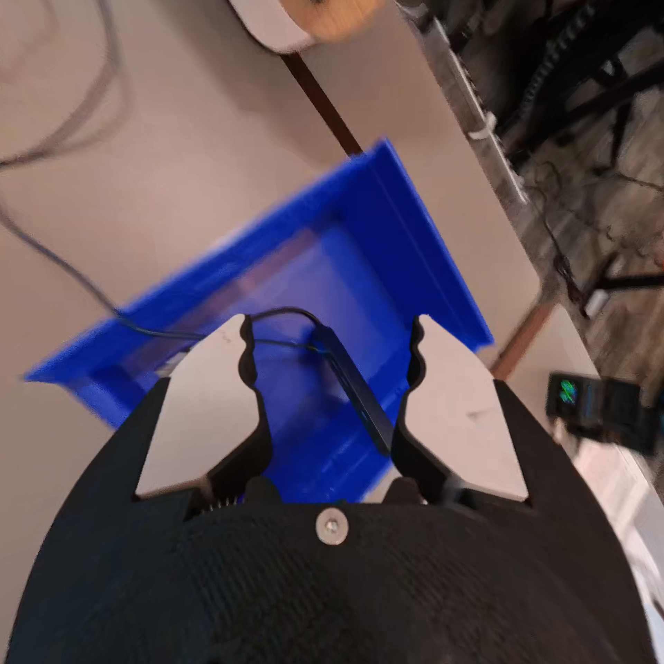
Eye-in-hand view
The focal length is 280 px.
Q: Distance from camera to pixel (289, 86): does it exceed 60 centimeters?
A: no
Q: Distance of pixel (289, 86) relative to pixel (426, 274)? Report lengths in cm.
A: about 24 centimeters
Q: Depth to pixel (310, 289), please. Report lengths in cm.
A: about 31 centimeters
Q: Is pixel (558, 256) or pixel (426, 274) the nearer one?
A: pixel (426, 274)
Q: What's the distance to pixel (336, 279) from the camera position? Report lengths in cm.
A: about 32 centimeters
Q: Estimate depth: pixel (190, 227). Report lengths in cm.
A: about 26 centimeters
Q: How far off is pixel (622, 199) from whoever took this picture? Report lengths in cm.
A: about 188 centimeters
